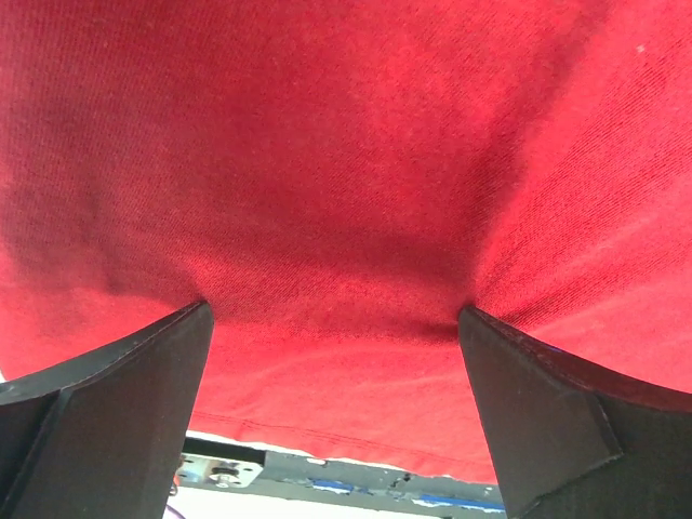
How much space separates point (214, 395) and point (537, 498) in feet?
0.474

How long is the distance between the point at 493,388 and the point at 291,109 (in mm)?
90

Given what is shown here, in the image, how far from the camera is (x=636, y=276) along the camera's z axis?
0.123m

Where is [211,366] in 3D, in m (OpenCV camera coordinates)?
(-0.051, 0.042, 0.172)

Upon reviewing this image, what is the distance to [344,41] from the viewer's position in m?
0.079

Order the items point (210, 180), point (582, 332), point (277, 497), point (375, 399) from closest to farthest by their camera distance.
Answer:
point (210, 180), point (582, 332), point (375, 399), point (277, 497)

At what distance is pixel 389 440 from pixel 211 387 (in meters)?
0.110

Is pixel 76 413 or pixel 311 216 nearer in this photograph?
pixel 76 413

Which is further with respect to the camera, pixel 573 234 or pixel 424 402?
pixel 424 402

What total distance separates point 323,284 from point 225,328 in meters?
0.043

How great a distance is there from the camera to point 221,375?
0.581 feet

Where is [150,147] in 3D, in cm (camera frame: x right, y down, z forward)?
(-4.3, -2.7, 9.7)

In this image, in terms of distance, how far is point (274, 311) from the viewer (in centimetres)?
14.3

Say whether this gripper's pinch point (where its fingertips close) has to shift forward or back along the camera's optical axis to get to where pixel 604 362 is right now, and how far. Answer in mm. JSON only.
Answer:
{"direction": "forward", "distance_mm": 19}

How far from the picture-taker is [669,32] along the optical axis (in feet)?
0.250

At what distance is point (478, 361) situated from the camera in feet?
0.427

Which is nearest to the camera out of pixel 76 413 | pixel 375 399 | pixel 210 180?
pixel 76 413

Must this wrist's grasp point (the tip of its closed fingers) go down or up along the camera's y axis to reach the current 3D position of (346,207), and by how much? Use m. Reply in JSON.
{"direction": "up", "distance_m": 0.033}

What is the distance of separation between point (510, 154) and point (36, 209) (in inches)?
4.73

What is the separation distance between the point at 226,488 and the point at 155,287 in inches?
11.23

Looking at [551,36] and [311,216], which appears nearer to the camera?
[551,36]

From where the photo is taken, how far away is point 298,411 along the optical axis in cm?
21.0

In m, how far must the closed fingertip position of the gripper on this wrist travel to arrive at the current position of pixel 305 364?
0.032

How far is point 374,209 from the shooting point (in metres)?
0.110

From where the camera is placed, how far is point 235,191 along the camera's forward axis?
0.350ft

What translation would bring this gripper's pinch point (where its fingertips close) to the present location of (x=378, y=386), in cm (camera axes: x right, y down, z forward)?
(1.9, 3.6, 3.6)

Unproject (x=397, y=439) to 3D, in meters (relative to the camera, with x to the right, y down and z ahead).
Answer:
(0.034, 0.099, 0.237)
